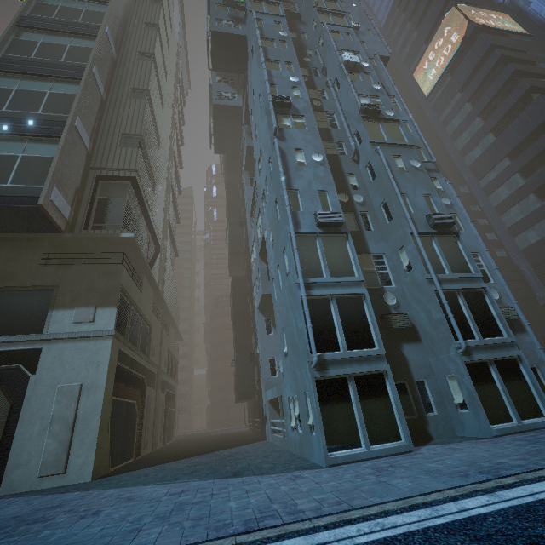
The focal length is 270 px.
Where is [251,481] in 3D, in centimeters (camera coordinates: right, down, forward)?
(-58, 585, 762)

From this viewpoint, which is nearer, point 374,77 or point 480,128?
point 374,77

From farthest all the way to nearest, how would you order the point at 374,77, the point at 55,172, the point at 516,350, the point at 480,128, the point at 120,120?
1. the point at 480,128
2. the point at 120,120
3. the point at 374,77
4. the point at 55,172
5. the point at 516,350

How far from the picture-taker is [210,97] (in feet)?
116

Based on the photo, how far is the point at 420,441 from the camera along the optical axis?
33.8 ft

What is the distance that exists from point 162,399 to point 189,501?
21607 millimetres

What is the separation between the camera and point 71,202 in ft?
53.2

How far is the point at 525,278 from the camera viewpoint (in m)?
26.9

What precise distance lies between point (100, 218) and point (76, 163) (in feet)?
11.6

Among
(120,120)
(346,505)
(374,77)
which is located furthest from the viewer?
(120,120)

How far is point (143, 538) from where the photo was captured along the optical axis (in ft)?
15.2

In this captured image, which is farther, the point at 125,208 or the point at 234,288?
the point at 234,288

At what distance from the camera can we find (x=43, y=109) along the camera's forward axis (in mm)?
17016

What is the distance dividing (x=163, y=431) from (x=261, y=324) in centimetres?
1555

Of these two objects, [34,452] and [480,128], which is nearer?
[34,452]

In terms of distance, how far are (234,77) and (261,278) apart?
2518cm

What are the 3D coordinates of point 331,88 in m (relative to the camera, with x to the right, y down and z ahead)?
(4.36, -13.53, 20.09)

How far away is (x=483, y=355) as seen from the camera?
1066cm

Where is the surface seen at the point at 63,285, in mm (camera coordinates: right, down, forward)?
(-11244, 710, 14656)

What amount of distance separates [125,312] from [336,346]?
514 inches

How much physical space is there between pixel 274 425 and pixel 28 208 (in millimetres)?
18099

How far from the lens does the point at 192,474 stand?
9719 mm

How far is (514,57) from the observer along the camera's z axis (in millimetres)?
29500
